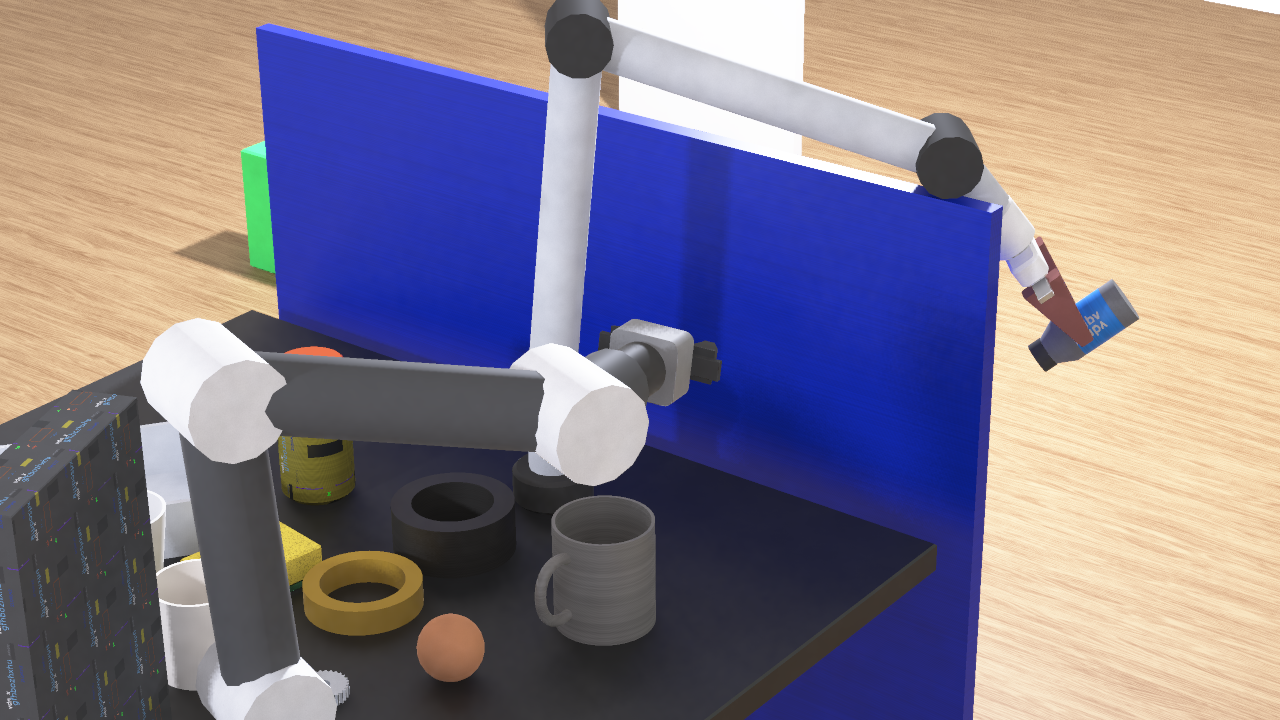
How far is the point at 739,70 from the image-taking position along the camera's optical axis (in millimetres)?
2128

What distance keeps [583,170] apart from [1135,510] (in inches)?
75.88

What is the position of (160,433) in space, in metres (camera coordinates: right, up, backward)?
(-0.465, -0.071, -2.351)

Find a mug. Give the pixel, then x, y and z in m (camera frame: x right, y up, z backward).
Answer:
(601, 571), at (-0.033, -0.179, -2.050)

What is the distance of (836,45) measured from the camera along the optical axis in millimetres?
6015

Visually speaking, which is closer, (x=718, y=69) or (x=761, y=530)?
(x=718, y=69)

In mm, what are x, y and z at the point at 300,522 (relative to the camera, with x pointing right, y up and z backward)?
(-320, -153, -2284)

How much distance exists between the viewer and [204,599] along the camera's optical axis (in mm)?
2075

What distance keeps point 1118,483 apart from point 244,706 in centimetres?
239.1

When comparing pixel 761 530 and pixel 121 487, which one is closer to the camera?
pixel 121 487

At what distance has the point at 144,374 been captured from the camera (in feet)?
5.681

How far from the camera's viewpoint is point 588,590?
81.12 inches

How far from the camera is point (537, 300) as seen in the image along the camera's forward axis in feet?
7.291

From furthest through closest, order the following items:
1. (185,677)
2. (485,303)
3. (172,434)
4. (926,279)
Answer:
1. (485,303)
2. (172,434)
3. (926,279)
4. (185,677)

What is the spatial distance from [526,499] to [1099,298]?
56.8cm

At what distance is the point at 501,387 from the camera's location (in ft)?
5.691

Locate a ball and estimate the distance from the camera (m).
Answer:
[450, 647], 2.000 m

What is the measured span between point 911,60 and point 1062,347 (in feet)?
12.223

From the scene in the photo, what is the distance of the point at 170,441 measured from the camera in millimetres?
2358
